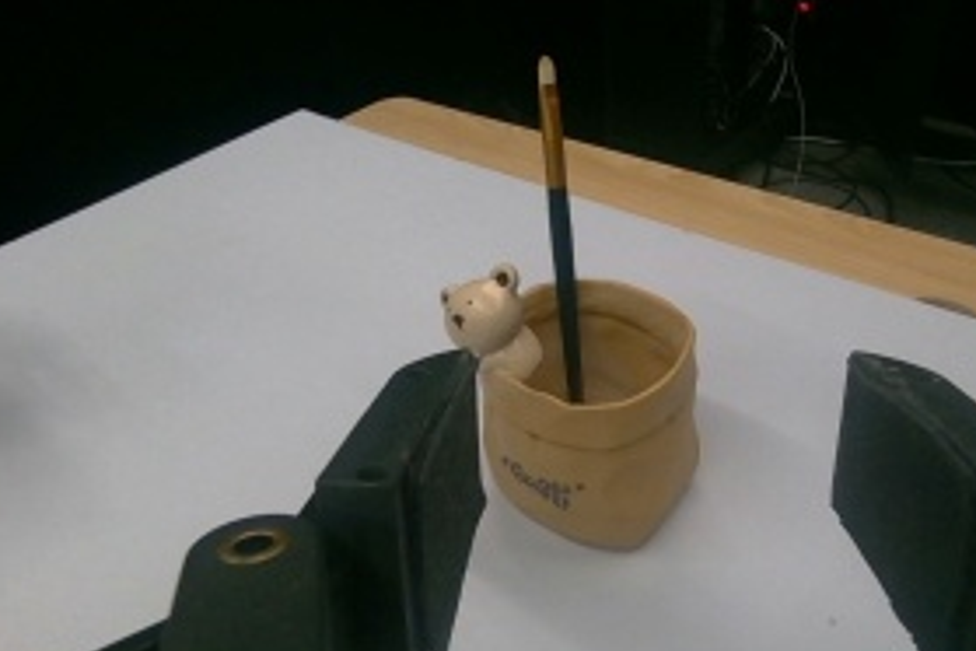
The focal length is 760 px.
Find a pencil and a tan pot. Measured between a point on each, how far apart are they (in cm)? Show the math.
Pencil: at (561, 232), depth ≈ 27.8 cm
Tan pot: at (596, 460), depth ≈ 25.5 cm
Gap in the image plane ≈ 8.2 cm
Depth gap = 27.8 - 25.5 = 2.3 cm
Straight-line distance = sqrt(gap in the image plane^2 + depth gap^2) = sqrt(8.2^2 + 2.3^2) = 8.5 cm
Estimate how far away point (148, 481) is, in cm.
34.4
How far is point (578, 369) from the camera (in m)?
0.302
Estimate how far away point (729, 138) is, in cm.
184.7
